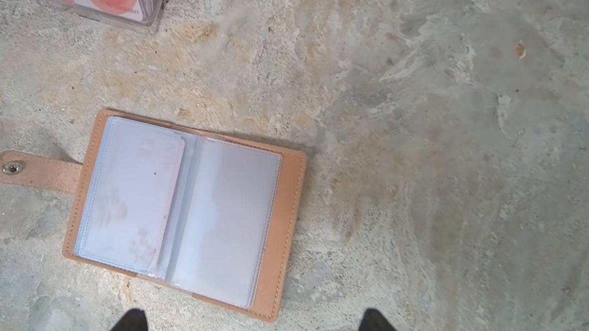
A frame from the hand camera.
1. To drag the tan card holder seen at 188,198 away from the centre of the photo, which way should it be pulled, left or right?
Left.
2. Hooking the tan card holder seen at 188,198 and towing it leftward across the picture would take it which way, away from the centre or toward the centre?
Away from the centre.
